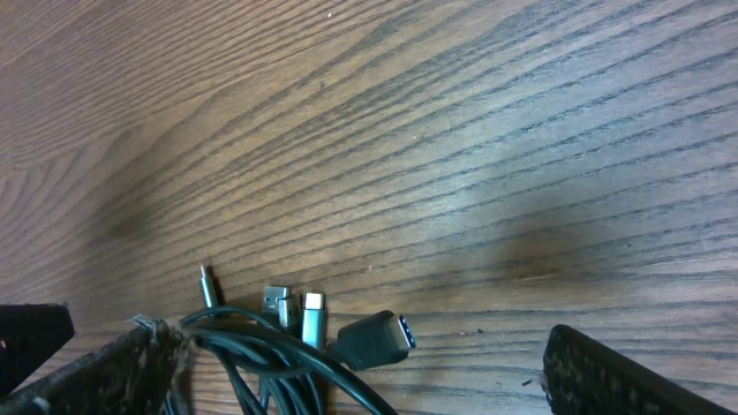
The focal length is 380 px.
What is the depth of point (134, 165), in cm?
23.1
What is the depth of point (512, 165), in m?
0.143
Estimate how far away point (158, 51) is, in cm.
22.5
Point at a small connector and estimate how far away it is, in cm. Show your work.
Position in the image: (375, 344)
Edge pixels: (361, 319), (379, 365)
Size in pixels = √((379 - 361)² + (365 - 319)²) = 49 px
Real size ≈ 1.2 cm
Depth = focal length · real size / size in pixels = 380 · 1.2 / 49 = 9.3 cm
